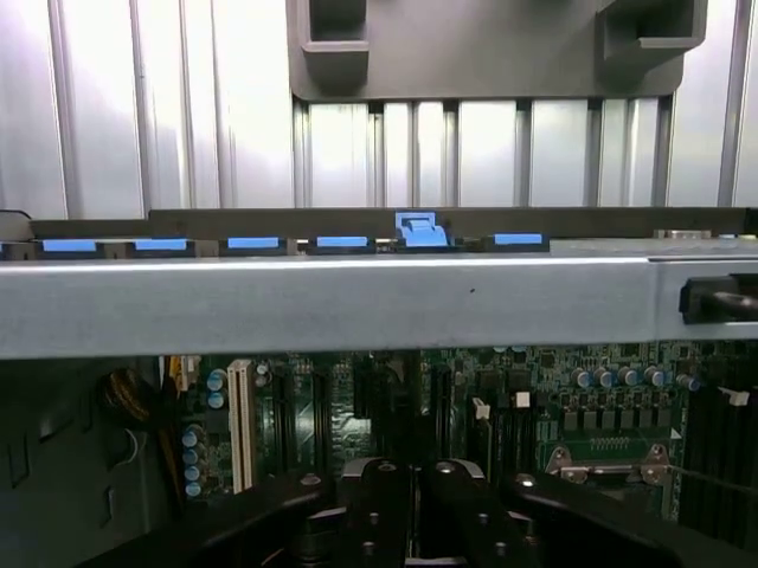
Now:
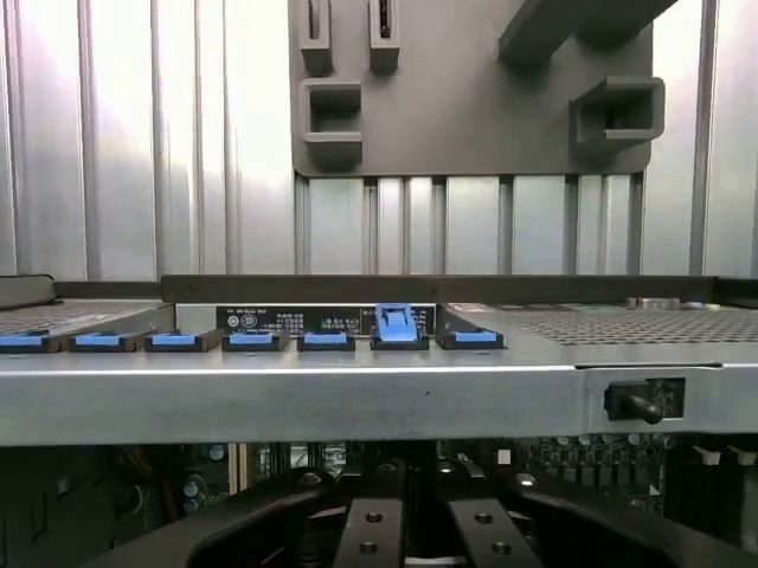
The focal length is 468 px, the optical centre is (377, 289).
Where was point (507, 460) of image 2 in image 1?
[526, 403]
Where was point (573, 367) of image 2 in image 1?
[646, 259]
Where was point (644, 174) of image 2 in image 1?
[674, 98]
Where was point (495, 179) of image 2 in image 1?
[512, 103]
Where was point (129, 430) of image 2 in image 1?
[110, 339]
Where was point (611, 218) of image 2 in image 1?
[636, 147]
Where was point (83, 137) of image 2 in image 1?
[54, 58]
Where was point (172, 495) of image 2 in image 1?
[169, 445]
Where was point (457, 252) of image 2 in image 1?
[470, 190]
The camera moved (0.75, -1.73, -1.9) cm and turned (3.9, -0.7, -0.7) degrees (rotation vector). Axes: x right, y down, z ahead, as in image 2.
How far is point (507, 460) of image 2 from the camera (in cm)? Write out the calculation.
In image 1: (526, 403)
Lens distortion: small
Without the rotation = (526, 403) rotated by (-3.9, 0.7, 0.7) degrees = (534, 440)
Disparity in x = 534 - 507 = 27 px
Pixels from centre = 534 - 377 = 157 px
Depth = (focal length * move right - pixels from centre * move ahead) / disparity = (468 * 0.75 - 157 * (-1.9)) / 27 = (351 - (-298.3)) / 27 = 649.3 / 27 = 24.0 cm
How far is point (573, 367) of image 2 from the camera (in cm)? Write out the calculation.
In image 1: (646, 259)
Lens distortion: small
Without the rotation = (646, 259) rotated by (-3.9, 0.7, 0.7) degrees = (653, 294)
Disparity in x = 653 - 573 = 80 px
Pixels from centre = 653 - 377 = 276 px
Depth = (focal length * move right - pixels from centre * move ahead) / disparity = (468 * 0.75 - 276 * (-1.9)) / 80 = (351 - (-524.4)) / 80 = 875.4 / 80 = 10.9 cm
